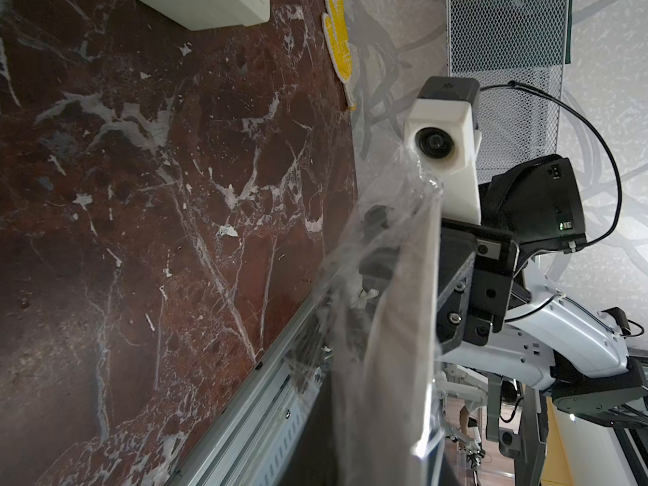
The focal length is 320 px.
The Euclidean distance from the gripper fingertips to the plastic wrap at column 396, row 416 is 4 centimetres.
